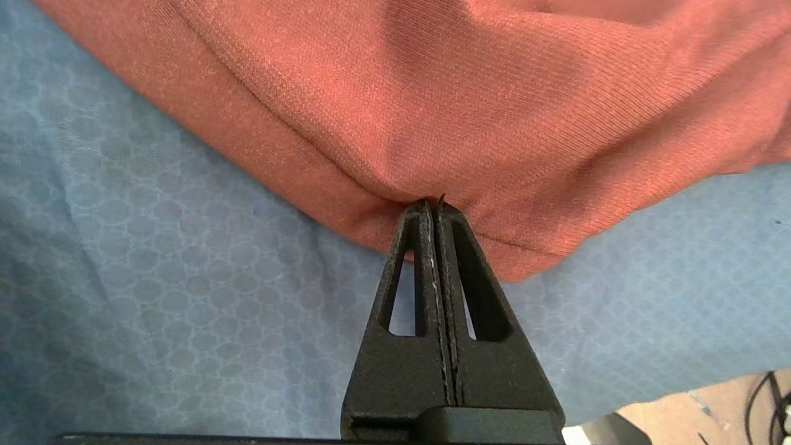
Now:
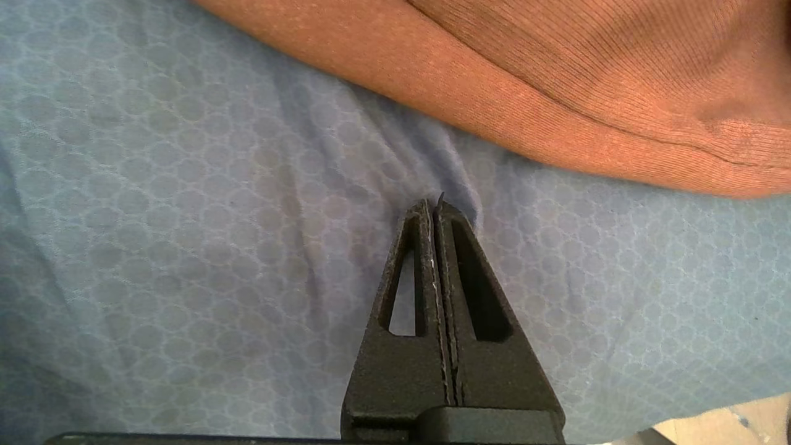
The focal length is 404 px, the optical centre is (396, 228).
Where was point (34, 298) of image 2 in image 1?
[79, 296]
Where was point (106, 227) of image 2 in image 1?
[143, 233]
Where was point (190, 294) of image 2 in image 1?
[216, 293]
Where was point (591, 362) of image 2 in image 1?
[565, 352]
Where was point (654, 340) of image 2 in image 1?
[619, 333]
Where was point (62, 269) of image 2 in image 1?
[104, 270]
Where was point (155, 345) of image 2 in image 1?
[184, 338]
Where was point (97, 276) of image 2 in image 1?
[135, 277]
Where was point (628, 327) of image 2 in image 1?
[597, 321]
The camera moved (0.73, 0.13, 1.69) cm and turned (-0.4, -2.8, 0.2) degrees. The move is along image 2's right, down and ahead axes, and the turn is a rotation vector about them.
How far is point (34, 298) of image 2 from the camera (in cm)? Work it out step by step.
In image 1: (79, 296)
Lens distortion: small
With the camera's turn undone = (79, 296) rotated by (0.4, 2.8, -0.2) degrees = (110, 292)
Parallax in x = 110 - 34 = 76 px
Pixels from centre = 110 - 396 = -286 px
Depth = (focal length * move right - pixels from centre * move ahead) / parallax = (404 * 0.73 - (-286) * 1.69) / 76 = (294.92 - (-483.34)) / 76 = 778.26 / 76 = 10.2 cm
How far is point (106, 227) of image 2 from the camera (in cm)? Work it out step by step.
In image 1: (143, 233)
Lens distortion: small
With the camera's turn undone = (143, 233) rotated by (0.4, 2.8, -0.2) degrees = (170, 231)
Parallax in x = 170 - 106 = 64 px
Pixels from centre = 170 - 396 = -226 px
Depth = (focal length * move right - pixels from centre * move ahead) / parallax = (404 * 0.73 - (-226) * 1.69) / 64 = (294.92 - (-381.94)) / 64 = 676.86 / 64 = 10.6 cm
